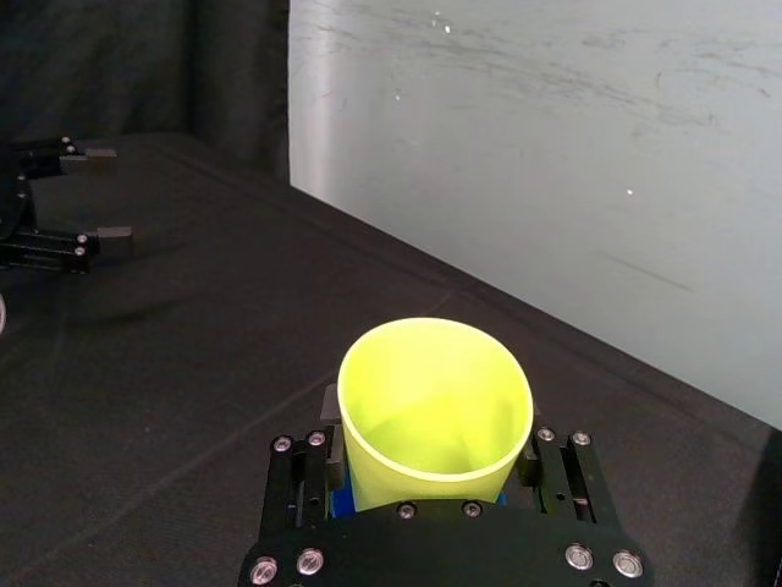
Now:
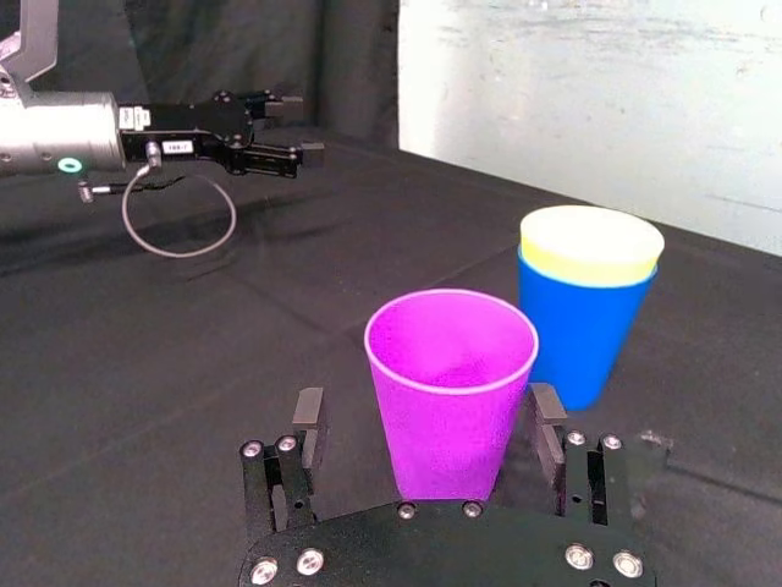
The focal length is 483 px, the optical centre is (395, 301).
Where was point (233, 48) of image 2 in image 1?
[74, 34]
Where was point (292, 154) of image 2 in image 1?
[80, 247]
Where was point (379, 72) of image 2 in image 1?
[266, 76]
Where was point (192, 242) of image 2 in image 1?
out of view
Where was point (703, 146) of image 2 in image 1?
[598, 203]
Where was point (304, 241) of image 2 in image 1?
[120, 332]
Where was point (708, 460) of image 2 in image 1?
out of view
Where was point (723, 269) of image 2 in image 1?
[605, 391]
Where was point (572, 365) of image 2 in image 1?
out of view
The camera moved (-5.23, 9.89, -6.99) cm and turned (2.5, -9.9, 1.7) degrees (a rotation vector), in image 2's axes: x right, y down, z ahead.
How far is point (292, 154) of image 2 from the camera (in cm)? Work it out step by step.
Same point in image 1: (80, 247)
Lens distortion: small
With the camera's turn undone = (80, 247) rotated by (-2.5, 9.9, -1.7) degrees = (188, 279)
Parallax in y = 279 - 154 = 125 px
Pixels from centre = 279 - 301 = -22 px
Depth = (focal length * move down - pixels from centre * move ahead) / parallax = (483 * 9.89 - (-22) * (-6.99)) / 125 = (4776.87 - 153.78) / 125 = 4623.09 / 125 = 37.0 cm
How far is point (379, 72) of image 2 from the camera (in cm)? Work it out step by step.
Same point in image 1: (266, 76)
Lens distortion: small
With the camera's turn undone = (266, 76) rotated by (-2.5, 9.9, -1.7) degrees = (348, 110)
Parallax in y = 110 - 72 = 38 px
Pixels from centre = 110 - 301 = -191 px
Depth = (focal length * move down - pixels from centre * move ahead) / parallax = (483 * 9.89 - (-191) * (-6.99)) / 38 = (4776.87 - 1335.09) / 38 = 3441.78 / 38 = 90.6 cm
